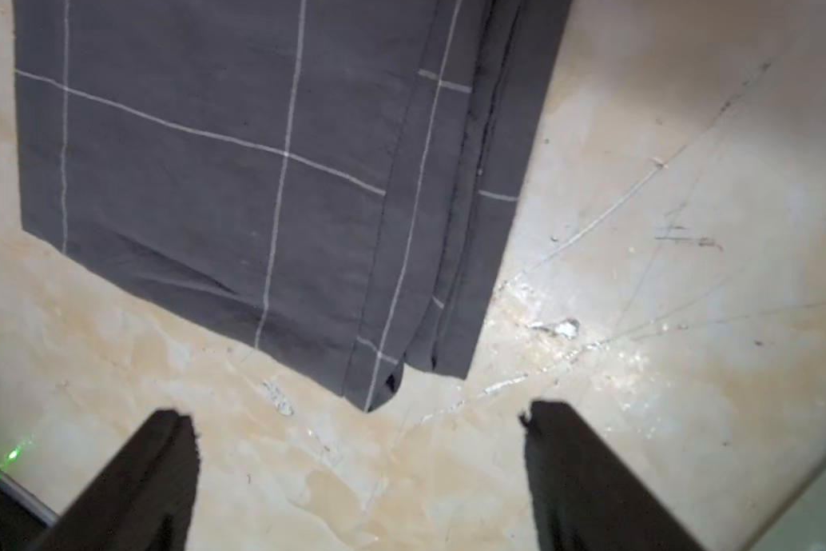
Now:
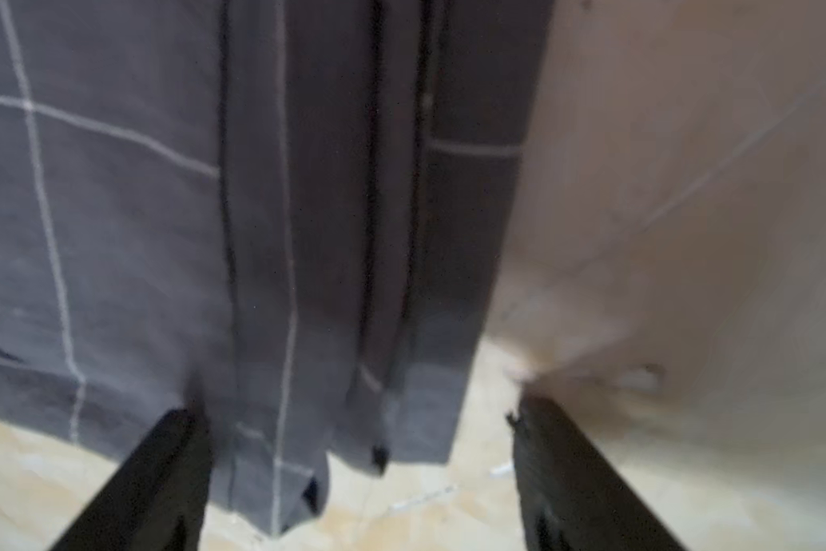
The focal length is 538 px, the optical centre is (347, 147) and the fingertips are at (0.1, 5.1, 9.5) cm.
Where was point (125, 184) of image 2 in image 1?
[330, 196]
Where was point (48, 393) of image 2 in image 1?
[244, 314]
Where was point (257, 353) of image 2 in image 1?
[379, 292]
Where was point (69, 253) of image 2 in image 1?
[283, 232]
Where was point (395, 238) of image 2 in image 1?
[454, 236]
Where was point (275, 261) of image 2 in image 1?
[401, 239]
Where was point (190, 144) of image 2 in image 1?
[373, 180]
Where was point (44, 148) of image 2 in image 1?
[288, 175]
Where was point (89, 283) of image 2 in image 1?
[290, 249]
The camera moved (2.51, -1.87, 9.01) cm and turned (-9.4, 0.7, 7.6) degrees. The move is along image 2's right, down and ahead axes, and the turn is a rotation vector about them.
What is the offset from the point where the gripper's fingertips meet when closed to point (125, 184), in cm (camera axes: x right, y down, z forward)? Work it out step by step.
In image 1: (330, 196)
Lens distortion: small
Corrected for the turn = (330, 196) rotated by (9.4, -0.7, -7.6) degrees = (324, 110)
Shift in x = 324 - 125 = 199 px
Pixels from centre = 324 - 347 = -23 px
Depth = (focal length * move right - pixels from centre * move ahead) / shift = (538 * 2.51 - (-23) * 9.01) / 199 = (1350.38 - (-207.23)) / 199 = 1557.61 / 199 = 7.8 cm
Right of the camera = (x - centre x) * depth / focal length = (125 - 347) * 7.8 / 538 = -3.2 cm
Down from the camera = (y - centre y) * depth / focal length = (184 - 147) * 7.8 / 538 = 0.5 cm
Offset = (right, down, depth) - fingertips = (-3.2, 0.5, 7.8) - (0.1, 5.1, 9.5) = (-3.3, -4.6, -1.7) cm
Between the fingers? no
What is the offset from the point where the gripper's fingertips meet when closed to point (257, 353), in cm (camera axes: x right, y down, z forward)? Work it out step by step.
In image 1: (379, 292)
Lens distortion: small
Corrected for the turn = (379, 292) rotated by (9.4, -0.7, -7.6) degrees = (384, 196)
Shift in y = 196 - 353 = -157 px
Pixels from centre = 196 - 147 = 49 px
Depth = (focal length * move down - pixels from centre * move ahead) / shift = (538 * (-1.87) - 49 * 9.01) / (-157) = (-1006.06 - 441.49) / (-157) = -1447.55 / (-157) = 9.2 cm
Right of the camera: about -1.5 cm
Down from the camera: about 3.3 cm
Offset = (right, down, depth) - fingertips = (-1.5, 3.3, 9.2) - (0.1, 5.1, 9.5) = (-1.6, -1.8, -0.3) cm
Between the fingers? maybe
